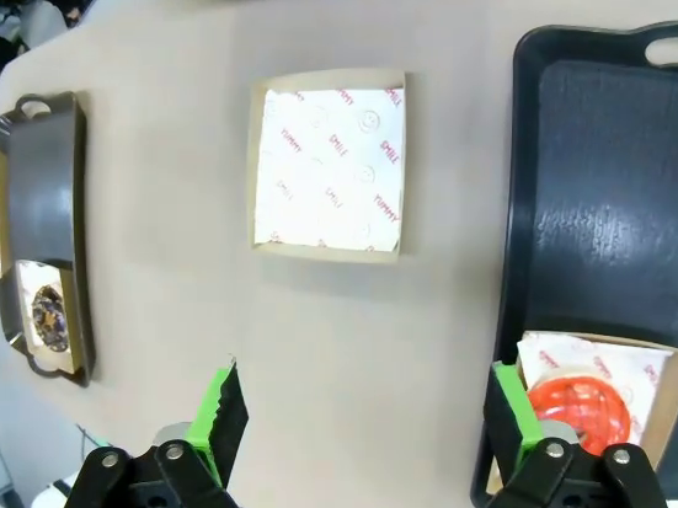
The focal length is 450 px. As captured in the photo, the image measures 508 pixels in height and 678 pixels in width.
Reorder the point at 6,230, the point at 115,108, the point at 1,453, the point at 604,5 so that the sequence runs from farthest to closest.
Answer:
the point at 1,453 > the point at 115,108 > the point at 6,230 > the point at 604,5

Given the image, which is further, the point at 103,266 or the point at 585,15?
the point at 103,266

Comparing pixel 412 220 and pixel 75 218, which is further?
pixel 75 218

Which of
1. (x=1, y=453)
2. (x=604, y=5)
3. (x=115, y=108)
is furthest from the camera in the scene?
(x=1, y=453)

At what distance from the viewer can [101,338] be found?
52.5 cm

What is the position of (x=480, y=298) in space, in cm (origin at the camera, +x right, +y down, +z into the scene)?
(10.9, 3.4, 33.2)

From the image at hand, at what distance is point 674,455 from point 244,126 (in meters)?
0.487

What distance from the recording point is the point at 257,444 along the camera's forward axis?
44.2 cm

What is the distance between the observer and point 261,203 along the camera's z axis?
1.298 ft

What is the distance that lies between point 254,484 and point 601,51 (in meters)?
0.534

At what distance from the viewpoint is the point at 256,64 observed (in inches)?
15.04

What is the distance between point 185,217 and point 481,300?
29.6 cm

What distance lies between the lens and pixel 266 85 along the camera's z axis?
37.6 cm

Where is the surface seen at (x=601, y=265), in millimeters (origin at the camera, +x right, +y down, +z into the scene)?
(190, 8, 286)

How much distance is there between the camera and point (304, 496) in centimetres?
42.9

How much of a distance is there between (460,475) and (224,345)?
0.262m

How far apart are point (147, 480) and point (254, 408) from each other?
367 millimetres

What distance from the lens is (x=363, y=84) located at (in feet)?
1.127

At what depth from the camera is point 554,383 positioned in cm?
28.3

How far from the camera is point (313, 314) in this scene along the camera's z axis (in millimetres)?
392

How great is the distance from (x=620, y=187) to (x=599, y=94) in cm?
7.0

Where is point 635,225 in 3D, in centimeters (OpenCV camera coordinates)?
(21.4, -2.1, 27.2)

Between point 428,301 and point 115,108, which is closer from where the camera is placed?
point 428,301
